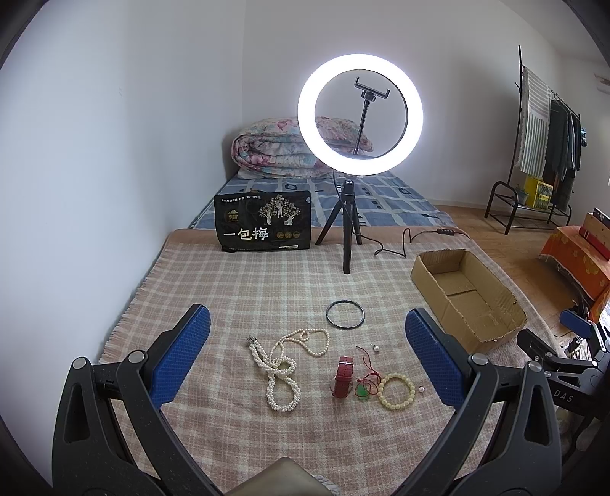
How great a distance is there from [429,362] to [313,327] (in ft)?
1.079

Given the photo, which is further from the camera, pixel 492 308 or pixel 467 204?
pixel 467 204

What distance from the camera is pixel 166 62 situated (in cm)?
42.5

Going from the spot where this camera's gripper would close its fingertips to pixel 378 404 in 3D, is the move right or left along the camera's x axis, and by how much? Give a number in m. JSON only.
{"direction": "right", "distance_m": 0.102}

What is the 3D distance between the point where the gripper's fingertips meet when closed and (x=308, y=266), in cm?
41.1

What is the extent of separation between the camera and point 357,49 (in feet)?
4.028

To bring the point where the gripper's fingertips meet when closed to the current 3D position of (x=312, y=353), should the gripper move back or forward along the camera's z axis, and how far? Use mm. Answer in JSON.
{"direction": "forward", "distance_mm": 207}

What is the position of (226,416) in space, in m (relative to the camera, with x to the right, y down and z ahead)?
(-0.106, 0.235, 0.238)

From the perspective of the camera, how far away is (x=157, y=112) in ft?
1.514

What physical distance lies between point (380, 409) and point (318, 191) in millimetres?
917

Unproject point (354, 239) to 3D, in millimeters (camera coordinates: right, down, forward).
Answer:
(138, -6, 654)

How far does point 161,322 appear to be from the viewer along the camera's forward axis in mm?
360

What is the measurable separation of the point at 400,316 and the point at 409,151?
13.31 inches

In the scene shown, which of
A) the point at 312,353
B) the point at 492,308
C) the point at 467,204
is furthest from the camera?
the point at 467,204

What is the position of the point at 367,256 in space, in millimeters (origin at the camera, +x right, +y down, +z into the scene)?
(154, 40, 576)

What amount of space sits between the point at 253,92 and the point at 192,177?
996mm

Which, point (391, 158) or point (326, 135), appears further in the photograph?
point (326, 135)

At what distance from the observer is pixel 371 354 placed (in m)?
0.334

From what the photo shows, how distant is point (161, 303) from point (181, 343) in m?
0.412

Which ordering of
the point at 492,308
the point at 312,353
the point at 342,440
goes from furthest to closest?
the point at 492,308, the point at 312,353, the point at 342,440

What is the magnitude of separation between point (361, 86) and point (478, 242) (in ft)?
4.882

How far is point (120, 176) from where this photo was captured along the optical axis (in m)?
0.367

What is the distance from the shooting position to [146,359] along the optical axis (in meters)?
0.062

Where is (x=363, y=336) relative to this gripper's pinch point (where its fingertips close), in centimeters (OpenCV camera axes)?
(9.9, 12.7, 23.7)

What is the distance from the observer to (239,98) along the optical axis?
1301 mm

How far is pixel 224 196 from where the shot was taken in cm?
53.2
